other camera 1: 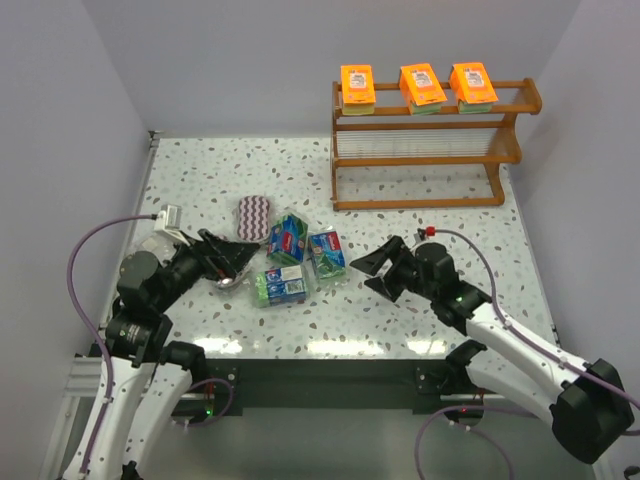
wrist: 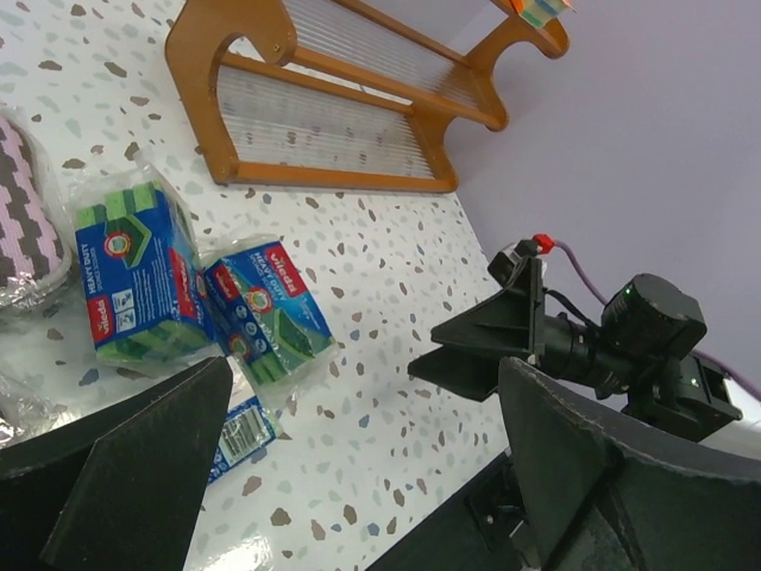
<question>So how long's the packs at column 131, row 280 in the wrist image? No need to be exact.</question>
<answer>15 centimeters</answer>
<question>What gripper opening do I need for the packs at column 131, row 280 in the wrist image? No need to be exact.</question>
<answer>9 centimeters</answer>
